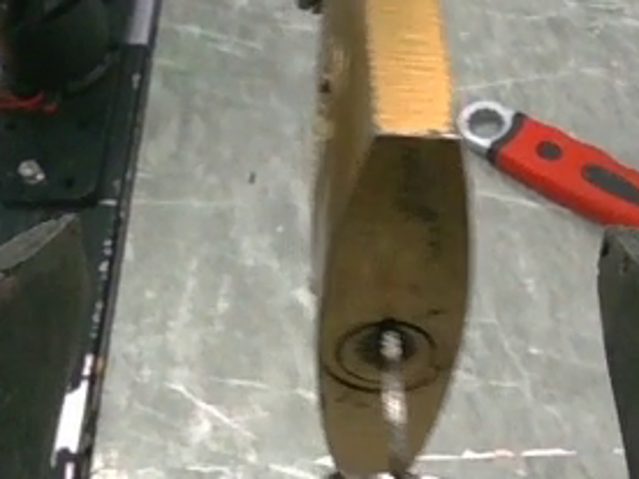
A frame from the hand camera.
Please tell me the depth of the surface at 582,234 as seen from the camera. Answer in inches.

20.2 inches

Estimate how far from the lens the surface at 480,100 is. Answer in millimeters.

567 millimeters

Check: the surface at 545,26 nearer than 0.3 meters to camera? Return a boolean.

False

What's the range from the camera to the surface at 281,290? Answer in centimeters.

51.3 centimeters

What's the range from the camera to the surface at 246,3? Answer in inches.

24.5 inches

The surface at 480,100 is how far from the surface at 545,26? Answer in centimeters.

7.1 centimeters

